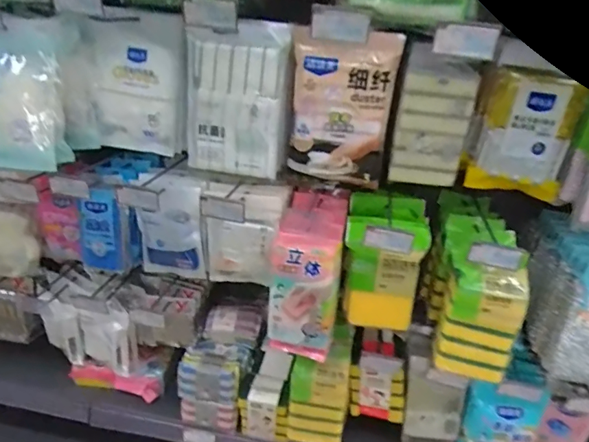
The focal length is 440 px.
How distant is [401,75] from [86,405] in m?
1.01

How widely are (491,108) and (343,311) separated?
1.461 ft

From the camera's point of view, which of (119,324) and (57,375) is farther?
(57,375)

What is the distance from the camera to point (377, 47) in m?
0.69

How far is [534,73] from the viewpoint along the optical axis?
2.171 ft

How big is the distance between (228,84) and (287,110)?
10.8cm

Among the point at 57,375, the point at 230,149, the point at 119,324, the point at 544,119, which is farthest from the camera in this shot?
the point at 57,375

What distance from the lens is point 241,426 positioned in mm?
984

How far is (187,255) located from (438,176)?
0.52 metres

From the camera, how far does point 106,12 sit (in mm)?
656

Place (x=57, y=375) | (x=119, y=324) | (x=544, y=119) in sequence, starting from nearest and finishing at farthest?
(x=544, y=119) < (x=119, y=324) < (x=57, y=375)

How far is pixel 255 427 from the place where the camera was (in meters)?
0.97

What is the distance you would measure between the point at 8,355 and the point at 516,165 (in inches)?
46.85

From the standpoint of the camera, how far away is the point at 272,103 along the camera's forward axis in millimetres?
752

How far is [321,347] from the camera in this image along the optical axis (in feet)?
2.64

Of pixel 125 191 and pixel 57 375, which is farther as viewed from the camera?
pixel 57 375

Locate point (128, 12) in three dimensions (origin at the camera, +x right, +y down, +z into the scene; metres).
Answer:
(-0.271, -0.340, 0.722)

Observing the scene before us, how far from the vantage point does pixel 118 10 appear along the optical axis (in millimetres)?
687

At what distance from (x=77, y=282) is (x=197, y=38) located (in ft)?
2.13

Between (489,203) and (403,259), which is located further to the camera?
(489,203)

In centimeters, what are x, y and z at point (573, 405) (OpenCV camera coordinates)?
(50.2, 33.2, 79.5)

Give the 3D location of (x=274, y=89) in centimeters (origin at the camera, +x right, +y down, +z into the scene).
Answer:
(-3.3, -22.1, 74.4)

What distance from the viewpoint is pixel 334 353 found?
2.813ft
